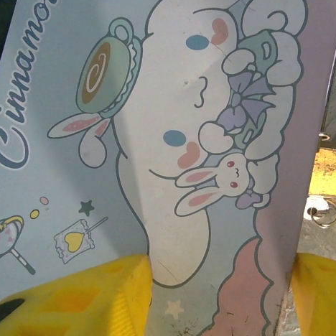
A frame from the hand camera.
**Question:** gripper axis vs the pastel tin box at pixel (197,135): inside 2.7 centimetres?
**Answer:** Nope.

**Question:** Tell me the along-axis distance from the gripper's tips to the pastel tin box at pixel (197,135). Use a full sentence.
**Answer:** Ignoring sideways offset, the pastel tin box at pixel (197,135) is ahead of the fingertips along the tool axis by 12 millimetres.

